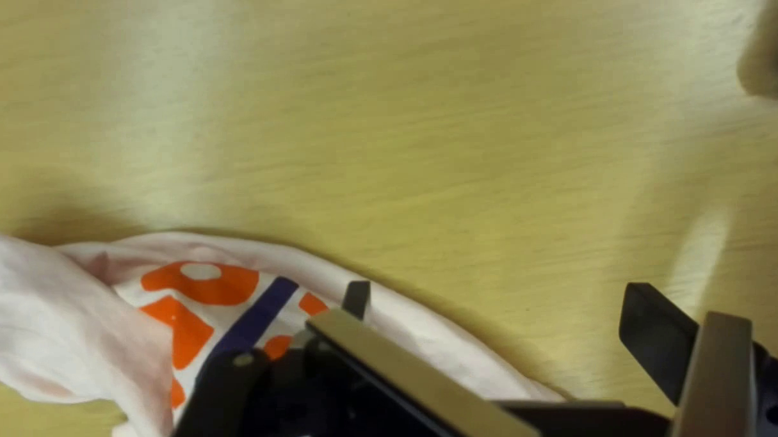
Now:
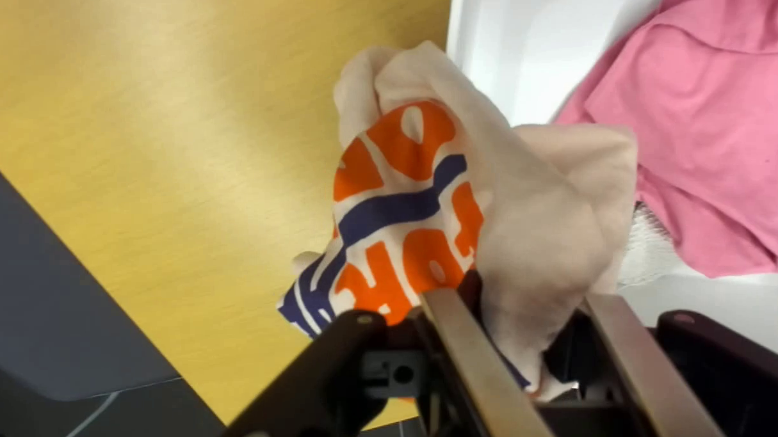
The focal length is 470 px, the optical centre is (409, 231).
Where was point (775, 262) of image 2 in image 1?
out of view
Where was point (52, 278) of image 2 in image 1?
out of view
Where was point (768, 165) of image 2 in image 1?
out of view
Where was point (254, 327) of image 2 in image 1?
out of view
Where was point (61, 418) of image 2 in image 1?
out of view
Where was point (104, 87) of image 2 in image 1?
[188, 166]
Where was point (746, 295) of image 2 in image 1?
out of view
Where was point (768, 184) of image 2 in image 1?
out of view
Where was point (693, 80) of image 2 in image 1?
out of view
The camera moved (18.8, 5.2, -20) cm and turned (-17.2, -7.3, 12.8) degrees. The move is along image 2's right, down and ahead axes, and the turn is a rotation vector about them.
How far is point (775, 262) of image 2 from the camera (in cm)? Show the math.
Same point in image 1: out of view, so can't triangulate
Estimated depth ≈ 35.5 cm
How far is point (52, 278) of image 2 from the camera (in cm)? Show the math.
Same point in image 1: out of view, so can't triangulate
Estimated depth ≈ 85.9 cm
